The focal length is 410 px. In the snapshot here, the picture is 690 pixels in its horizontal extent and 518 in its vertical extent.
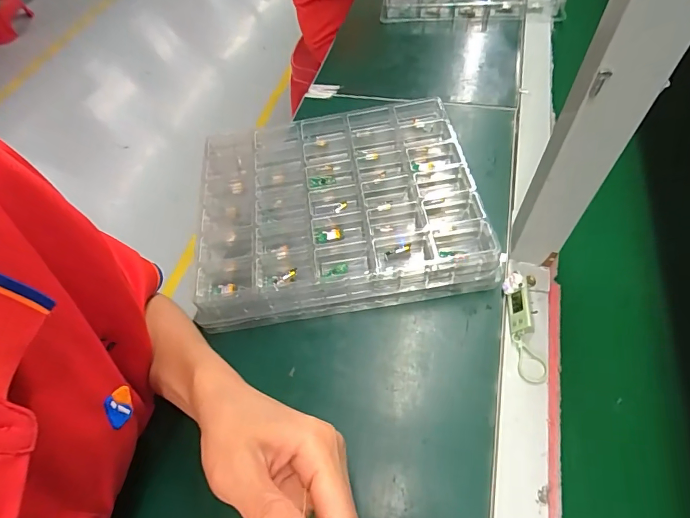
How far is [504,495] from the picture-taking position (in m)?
0.32

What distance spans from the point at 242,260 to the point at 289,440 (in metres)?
0.24

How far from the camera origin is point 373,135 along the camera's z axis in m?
0.50

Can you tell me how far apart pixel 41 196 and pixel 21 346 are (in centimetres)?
8.8

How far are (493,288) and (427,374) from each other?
11.1 centimetres

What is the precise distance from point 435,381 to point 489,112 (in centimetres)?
37.7

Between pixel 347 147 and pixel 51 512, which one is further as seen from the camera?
pixel 347 147

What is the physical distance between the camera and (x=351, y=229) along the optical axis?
0.44 m

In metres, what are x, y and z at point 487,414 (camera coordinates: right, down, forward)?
(0.121, 0.132, 0.351)

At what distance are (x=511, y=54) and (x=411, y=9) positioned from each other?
0.621ft

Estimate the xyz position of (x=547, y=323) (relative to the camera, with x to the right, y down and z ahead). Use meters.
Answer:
(0.191, 0.061, 0.391)

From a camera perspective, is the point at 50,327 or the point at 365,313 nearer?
the point at 50,327

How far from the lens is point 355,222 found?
435 mm

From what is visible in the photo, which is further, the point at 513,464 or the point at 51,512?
the point at 513,464

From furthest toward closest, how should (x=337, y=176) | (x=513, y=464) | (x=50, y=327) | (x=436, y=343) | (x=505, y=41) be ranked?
(x=505, y=41)
(x=337, y=176)
(x=436, y=343)
(x=513, y=464)
(x=50, y=327)

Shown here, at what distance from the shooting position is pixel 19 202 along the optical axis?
0.24 m

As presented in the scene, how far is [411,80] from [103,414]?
57.4cm

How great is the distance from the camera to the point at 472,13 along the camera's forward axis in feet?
2.24

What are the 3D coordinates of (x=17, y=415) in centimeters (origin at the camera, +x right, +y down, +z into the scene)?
(-15.8, 7.5, 19.9)

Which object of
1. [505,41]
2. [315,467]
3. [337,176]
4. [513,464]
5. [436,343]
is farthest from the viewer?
[505,41]

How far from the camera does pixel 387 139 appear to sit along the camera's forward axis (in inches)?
19.52

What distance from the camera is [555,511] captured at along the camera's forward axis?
0.31 meters

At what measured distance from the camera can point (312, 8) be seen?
961mm
